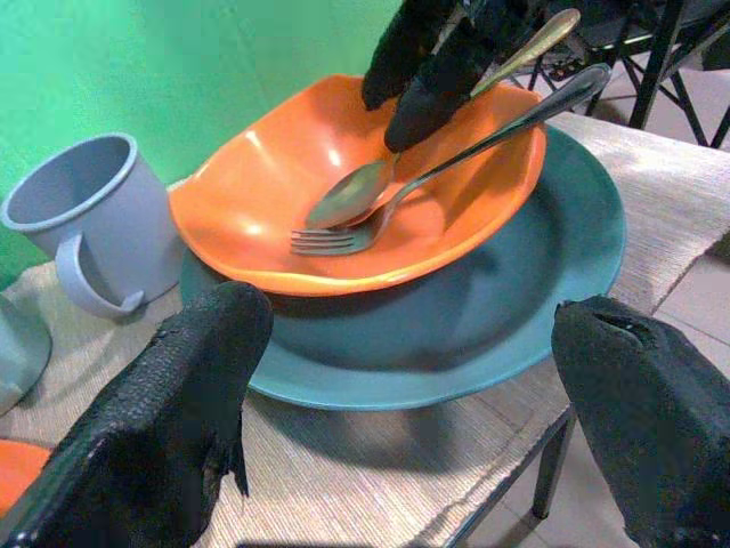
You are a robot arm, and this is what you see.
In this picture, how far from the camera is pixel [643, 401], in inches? About 2.8 in.
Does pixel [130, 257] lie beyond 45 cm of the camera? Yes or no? No.
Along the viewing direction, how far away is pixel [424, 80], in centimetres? About 21.5 cm.
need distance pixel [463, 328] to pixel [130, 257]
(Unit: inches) About 7.2 in.
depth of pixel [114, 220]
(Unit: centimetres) About 24.1 cm.
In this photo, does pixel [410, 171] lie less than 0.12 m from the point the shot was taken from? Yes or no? No.
